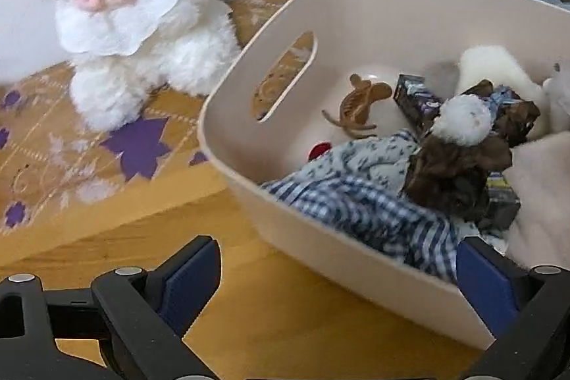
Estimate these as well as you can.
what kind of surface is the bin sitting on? a wooden surface
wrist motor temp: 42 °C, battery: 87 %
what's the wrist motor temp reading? The wrist motor temp is 42 °C.
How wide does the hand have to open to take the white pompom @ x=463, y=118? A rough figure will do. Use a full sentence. In reality, the white pompom @ x=463, y=118 is 29mm wide.
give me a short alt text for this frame A gripper in front of a beige bin of mixed items, with a fluffy white plush beside it.
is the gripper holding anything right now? no, it's empty
